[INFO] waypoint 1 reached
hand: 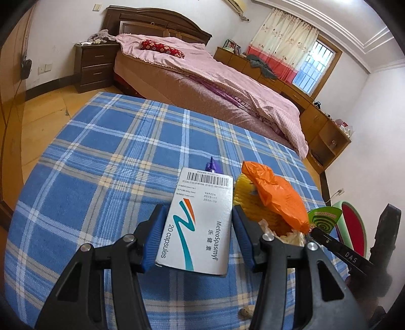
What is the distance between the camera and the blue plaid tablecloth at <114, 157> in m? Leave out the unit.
0.17
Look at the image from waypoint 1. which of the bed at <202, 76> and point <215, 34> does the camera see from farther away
point <215, 34>
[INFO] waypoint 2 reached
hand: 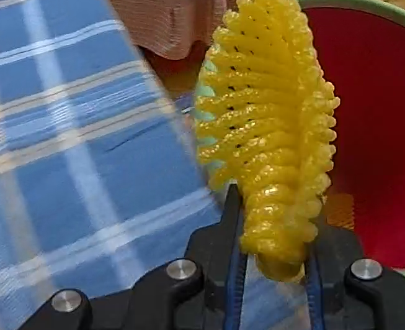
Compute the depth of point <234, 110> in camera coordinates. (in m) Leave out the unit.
0.10
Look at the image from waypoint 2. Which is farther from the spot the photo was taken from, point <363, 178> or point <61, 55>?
point <363, 178>
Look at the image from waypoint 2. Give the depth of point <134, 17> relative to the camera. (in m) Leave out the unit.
0.77
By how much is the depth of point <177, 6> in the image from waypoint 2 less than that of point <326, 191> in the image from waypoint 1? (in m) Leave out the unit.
0.81
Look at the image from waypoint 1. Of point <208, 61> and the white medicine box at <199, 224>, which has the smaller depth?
white medicine box at <199, 224>
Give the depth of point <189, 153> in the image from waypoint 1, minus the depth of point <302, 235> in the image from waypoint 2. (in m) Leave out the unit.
0.14
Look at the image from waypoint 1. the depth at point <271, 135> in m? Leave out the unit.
0.78
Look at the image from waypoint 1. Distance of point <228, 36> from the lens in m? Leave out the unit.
2.63
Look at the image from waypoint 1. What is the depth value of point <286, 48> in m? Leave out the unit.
2.15
